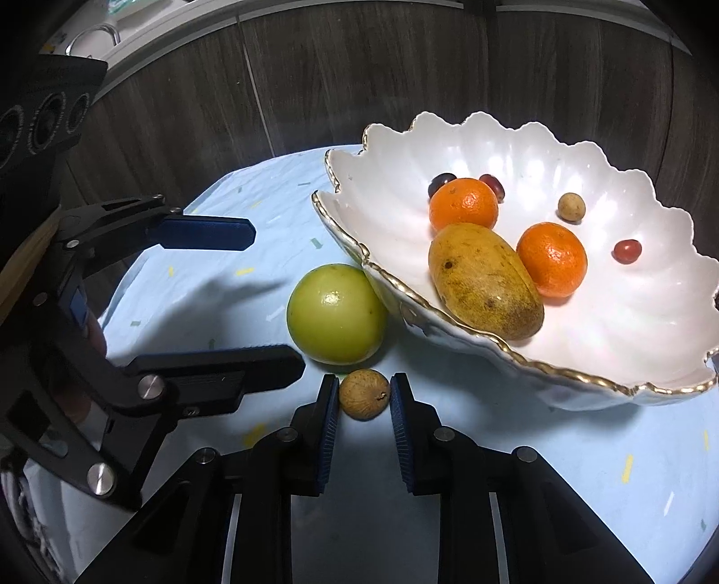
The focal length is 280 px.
The range offset of the point at 565,128 beyond the point at 361,471 is 17 cm.
Between the small brown longan at pixel 364,394 and the point at 155,178, the one that comes first in depth is the small brown longan at pixel 364,394.
The z-distance from the camera to the point at 224,90 is 30 cm.
Measured from the camera, the farther of the point at 403,304 and the point at 514,439 is the point at 514,439.
The small brown longan at pixel 364,394 and the point at 403,304 are 5 cm apart.
The estimated depth of the point at 187,109 from the camera is 29 cm.
Going straight from the point at 514,439 to the point at 155,178 covers 59 cm.
The estimated distance from the point at 187,109 to the point at 565,128 is 61 cm.
